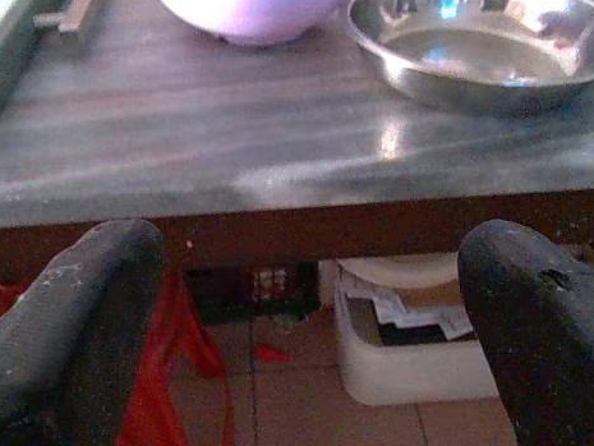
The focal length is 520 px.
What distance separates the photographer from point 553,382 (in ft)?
0.233

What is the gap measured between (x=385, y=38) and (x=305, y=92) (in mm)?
57

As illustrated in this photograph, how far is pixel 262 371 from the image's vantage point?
0.933 meters

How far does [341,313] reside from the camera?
2.575ft

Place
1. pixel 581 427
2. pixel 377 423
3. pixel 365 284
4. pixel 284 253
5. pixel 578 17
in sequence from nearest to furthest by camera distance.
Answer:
pixel 581 427, pixel 284 253, pixel 578 17, pixel 365 284, pixel 377 423

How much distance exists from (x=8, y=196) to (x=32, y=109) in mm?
65

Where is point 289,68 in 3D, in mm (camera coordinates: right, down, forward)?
(-4, -84, 280)

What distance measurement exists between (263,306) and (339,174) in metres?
0.804

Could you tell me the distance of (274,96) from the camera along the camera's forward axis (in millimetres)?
260

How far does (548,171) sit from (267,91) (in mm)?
137

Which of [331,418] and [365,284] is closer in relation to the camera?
[365,284]

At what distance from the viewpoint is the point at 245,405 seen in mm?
891

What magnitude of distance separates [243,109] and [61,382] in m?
0.207

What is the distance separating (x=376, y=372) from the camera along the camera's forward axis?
2.615ft

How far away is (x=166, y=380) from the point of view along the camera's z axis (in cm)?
50.8

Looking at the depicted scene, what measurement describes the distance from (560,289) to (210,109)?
205mm

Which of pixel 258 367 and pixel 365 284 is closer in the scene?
pixel 365 284

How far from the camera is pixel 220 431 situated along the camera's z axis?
2.774 ft

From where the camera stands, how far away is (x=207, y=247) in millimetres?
234

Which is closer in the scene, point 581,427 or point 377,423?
point 581,427

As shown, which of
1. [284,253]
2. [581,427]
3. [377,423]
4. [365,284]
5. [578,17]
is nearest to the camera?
[581,427]

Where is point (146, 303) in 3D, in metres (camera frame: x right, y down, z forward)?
(-0.026, 0.014, 0.089)

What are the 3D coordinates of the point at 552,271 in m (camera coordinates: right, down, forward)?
(0.038, 0.007, 0.078)
